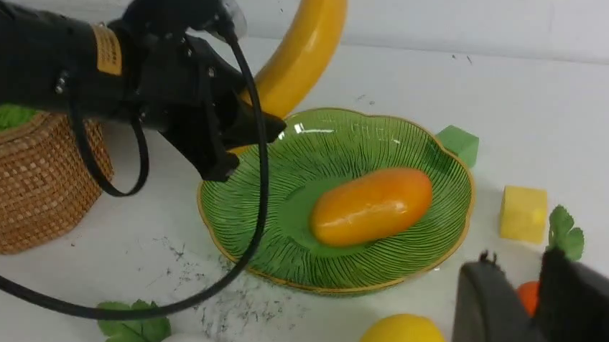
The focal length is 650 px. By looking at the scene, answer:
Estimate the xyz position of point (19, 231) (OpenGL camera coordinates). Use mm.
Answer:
(-259, -55, -581)

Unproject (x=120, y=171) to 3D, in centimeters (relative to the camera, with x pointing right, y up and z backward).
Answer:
(-19.9, 0.0, -69.2)

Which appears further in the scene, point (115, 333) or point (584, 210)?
point (584, 210)

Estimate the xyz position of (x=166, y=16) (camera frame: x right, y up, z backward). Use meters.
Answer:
(-0.086, 0.097, -0.400)

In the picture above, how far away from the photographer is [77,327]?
1.763 ft

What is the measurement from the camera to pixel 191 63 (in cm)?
41.6

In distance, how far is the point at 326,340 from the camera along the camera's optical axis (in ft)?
1.704

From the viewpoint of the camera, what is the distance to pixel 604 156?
673 millimetres

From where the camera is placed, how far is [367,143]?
670 mm

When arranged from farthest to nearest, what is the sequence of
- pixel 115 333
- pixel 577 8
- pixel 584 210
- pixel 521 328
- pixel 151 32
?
pixel 577 8 → pixel 584 210 → pixel 115 333 → pixel 151 32 → pixel 521 328

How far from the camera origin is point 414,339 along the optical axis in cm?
44.5

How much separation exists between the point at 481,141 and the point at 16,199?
0.464 metres

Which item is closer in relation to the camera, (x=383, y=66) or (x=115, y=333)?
(x=115, y=333)

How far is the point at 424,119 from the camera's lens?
0.736m

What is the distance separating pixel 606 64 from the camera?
799mm

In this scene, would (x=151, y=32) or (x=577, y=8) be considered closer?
(x=151, y=32)

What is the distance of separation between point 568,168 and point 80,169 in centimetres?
47.2

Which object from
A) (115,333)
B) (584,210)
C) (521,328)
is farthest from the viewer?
(584,210)

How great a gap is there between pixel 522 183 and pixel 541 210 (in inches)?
3.25

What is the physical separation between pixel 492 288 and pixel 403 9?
770 mm

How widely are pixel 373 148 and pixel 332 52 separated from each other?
0.670 feet

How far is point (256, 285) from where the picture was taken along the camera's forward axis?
1.851 feet

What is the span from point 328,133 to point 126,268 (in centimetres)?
24.3
